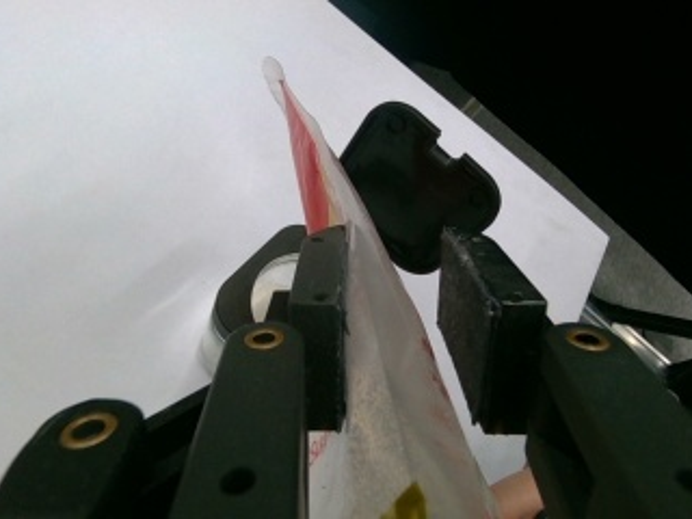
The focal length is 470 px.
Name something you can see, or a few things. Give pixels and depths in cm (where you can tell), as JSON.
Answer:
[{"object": "jar", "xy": [249, 293], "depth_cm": 22.0}, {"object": "pouch", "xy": [381, 414]}]

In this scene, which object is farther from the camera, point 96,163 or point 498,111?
point 498,111

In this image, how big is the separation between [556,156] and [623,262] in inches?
20.16

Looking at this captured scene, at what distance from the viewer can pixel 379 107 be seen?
20.3cm

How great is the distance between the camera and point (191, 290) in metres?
0.295

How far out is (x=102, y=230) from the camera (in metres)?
0.291

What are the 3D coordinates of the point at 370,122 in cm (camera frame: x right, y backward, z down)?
(1.1, -20.8, -6.1)

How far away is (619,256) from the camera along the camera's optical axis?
4.875ft

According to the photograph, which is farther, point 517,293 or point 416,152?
point 416,152

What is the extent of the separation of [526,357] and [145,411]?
236mm

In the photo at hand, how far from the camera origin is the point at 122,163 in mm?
314

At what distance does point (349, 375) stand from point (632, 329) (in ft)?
4.993

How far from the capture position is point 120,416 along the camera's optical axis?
0.198 ft

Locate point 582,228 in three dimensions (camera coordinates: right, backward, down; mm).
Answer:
(232, -456, -31)

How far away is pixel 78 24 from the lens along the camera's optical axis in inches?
13.71

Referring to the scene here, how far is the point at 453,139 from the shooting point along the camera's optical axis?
44.4 cm

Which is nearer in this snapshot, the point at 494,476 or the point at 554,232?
the point at 494,476

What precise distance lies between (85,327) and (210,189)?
122 millimetres
